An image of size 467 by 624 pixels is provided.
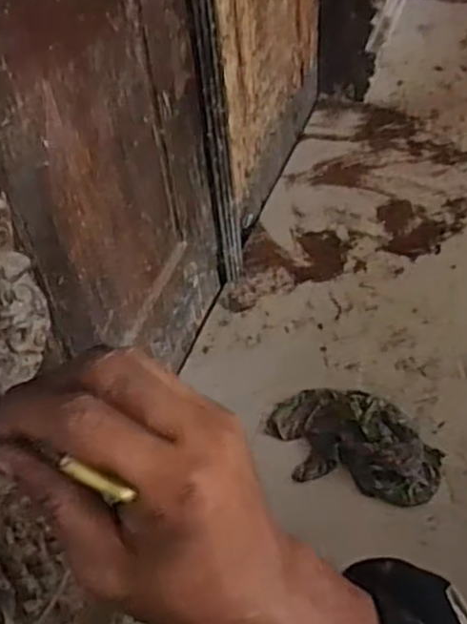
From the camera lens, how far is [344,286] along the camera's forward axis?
1.245m

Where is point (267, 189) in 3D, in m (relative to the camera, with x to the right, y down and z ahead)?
(0.068, -0.249, 1.399)

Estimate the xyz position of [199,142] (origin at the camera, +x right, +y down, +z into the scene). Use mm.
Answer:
(-51, -253, 1028)

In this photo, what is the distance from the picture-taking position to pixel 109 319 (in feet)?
2.909

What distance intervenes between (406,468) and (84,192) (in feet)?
1.925

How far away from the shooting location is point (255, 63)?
3.929 feet

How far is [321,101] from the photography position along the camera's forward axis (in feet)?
5.231

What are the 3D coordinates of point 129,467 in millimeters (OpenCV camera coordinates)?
(-37, 54, 243)

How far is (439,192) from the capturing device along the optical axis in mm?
1381

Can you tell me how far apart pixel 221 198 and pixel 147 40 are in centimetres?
35.1

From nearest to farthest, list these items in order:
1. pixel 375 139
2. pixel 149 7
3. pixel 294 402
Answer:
pixel 149 7, pixel 294 402, pixel 375 139

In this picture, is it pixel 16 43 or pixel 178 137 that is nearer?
pixel 16 43

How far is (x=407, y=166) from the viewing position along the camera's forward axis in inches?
57.33

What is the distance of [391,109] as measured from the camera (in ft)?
5.192

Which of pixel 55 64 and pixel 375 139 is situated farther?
pixel 375 139

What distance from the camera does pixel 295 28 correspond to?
4.440ft

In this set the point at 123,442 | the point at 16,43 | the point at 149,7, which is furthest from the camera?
the point at 149,7

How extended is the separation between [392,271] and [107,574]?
1.059m

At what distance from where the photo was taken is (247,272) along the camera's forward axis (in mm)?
1294

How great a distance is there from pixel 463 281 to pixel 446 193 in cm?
24.6

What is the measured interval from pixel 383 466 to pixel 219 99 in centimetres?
57.9

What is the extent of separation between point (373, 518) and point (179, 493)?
2.626ft

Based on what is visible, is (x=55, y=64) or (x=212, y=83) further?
(x=212, y=83)
